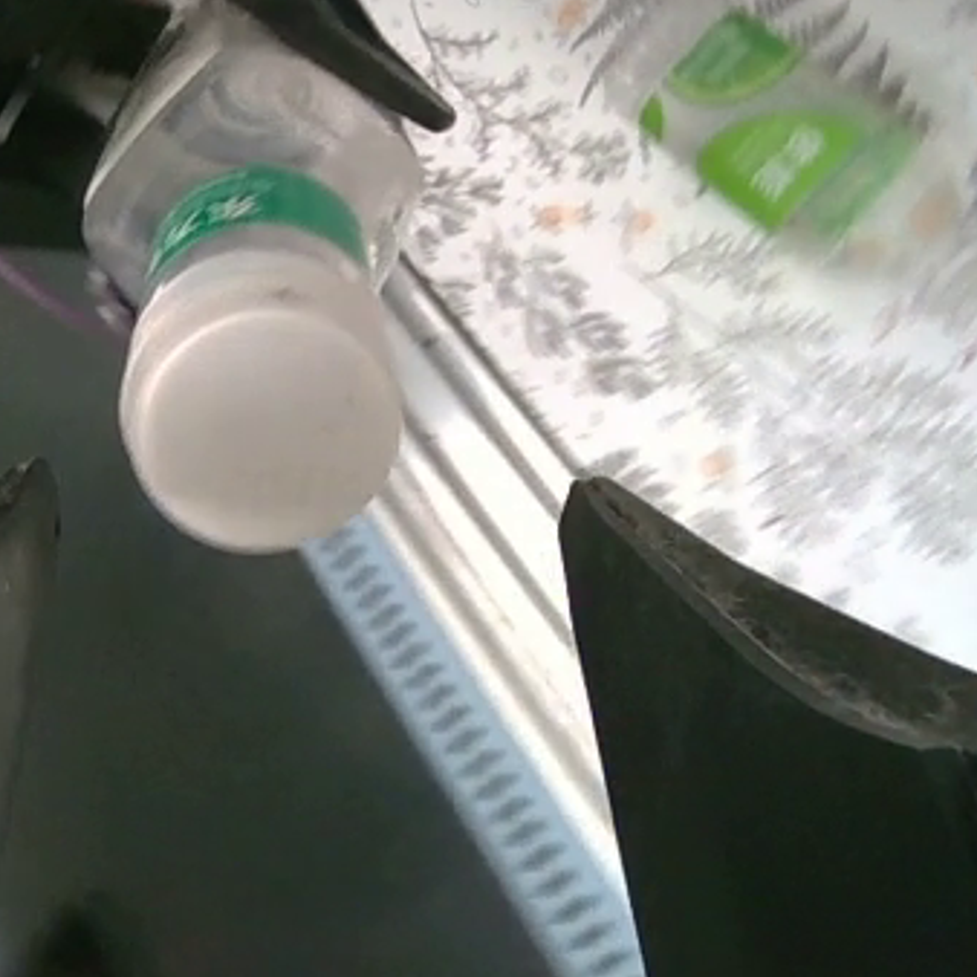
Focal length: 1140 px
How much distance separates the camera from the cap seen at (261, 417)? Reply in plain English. The camera is 158 millimeters from the cap seen at (261, 417).
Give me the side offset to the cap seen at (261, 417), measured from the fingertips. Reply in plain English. About 7 millimeters left, I think.
